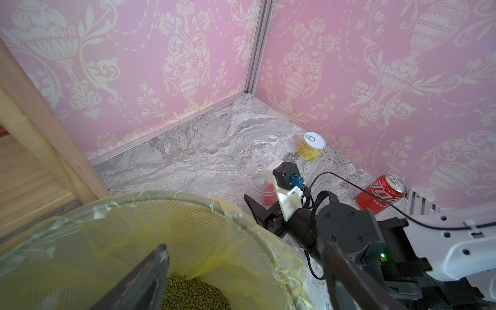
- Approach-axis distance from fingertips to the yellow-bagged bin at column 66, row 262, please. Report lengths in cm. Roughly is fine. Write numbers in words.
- two centimetres
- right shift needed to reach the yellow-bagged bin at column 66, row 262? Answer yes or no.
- no
